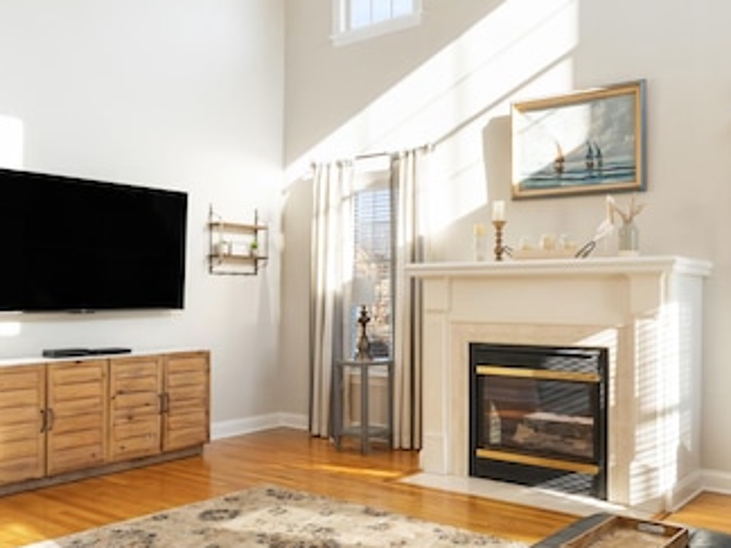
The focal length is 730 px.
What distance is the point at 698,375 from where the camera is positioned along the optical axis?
4314 millimetres

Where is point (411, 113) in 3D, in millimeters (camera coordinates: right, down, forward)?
(400, -1299, 6033)

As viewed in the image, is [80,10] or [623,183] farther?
[80,10]

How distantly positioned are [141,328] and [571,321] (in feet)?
11.2

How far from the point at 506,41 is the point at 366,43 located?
1.43m

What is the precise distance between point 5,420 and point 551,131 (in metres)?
3.96

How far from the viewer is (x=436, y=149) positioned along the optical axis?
5.82 metres

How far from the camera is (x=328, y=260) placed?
6413 millimetres

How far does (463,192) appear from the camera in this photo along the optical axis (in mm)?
5647

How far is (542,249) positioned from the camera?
4723 mm

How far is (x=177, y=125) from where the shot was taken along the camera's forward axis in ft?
20.6

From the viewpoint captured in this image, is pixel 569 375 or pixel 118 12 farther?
pixel 118 12

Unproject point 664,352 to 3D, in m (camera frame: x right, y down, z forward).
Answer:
(1.68, 0.44, 3.92)

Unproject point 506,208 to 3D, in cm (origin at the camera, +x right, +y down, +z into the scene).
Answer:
(106, -48, 536)

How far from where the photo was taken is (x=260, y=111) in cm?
691

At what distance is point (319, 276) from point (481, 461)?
2437 millimetres

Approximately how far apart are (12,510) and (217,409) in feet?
7.00

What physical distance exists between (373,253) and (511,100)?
68.9 inches

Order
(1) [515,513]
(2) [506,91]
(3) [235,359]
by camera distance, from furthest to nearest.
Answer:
(3) [235,359] > (2) [506,91] > (1) [515,513]

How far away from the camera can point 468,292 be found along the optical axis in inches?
190

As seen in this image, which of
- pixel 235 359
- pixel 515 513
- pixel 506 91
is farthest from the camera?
pixel 235 359

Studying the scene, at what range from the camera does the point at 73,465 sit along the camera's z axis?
16.7 ft

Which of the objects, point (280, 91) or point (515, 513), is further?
point (280, 91)
